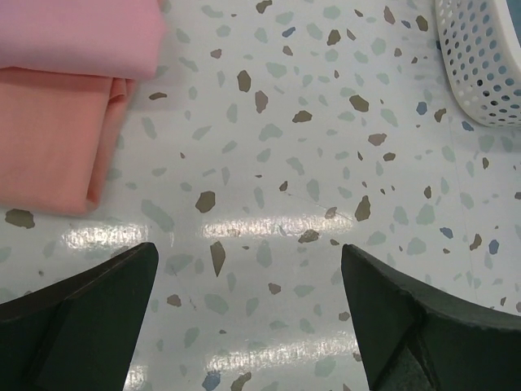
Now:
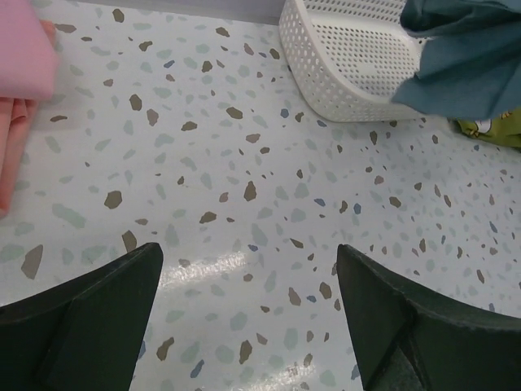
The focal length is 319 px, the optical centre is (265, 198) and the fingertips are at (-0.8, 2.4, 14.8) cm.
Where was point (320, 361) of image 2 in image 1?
out of view
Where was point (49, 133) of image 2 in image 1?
[146, 113]
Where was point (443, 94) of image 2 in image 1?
out of view
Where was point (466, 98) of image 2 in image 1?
out of view
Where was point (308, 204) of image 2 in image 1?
[432, 233]
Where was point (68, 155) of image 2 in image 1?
[164, 143]
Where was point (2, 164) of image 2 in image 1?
[96, 150]
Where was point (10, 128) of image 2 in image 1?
[108, 108]
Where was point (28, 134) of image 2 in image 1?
[125, 114]
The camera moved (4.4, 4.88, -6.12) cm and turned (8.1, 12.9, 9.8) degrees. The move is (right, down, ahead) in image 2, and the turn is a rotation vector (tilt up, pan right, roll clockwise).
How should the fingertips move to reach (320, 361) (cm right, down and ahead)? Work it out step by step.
In image 1: out of view, so can't triangulate
Depth by eye ~ 32.2 cm
Right of the camera ~ 5.6 cm
Down from the camera ~ 16.7 cm
From the fingertips = (right, down, depth) - fingertips = (5.6, 16.7, 32.2) - (-0.8, 2.4, 14.8) = (6.4, 14.3, 17.4) cm
Would the fingertips close on that exact spot? no
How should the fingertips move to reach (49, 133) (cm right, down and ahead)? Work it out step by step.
In image 1: (146, 113)
Lens distortion: small
With the camera's turn undone = (146, 113) rotated by (-8.1, -12.9, -9.8) degrees = (49, 182)
Parallax in y = 182 - 133 = 49 px
Pixels from centre = 182 - 198 = -16 px
Depth = (focal length * move down - pixels from centre * move ahead) / parallax = (319 * 4.88 - (-16) * (-6.12)) / 49 = (1556.72 - 97.92) / 49 = 1458.8 / 49 = 29.8 cm
Right of the camera ~ -20.6 cm
Down from the camera ~ -6.2 cm
From the fingertips = (right, down, depth) - fingertips = (-20.6, -6.2, 29.8) - (-0.8, 2.4, 14.8) = (-19.8, -8.6, 15.0) cm
Would the fingertips close on that exact spot? no
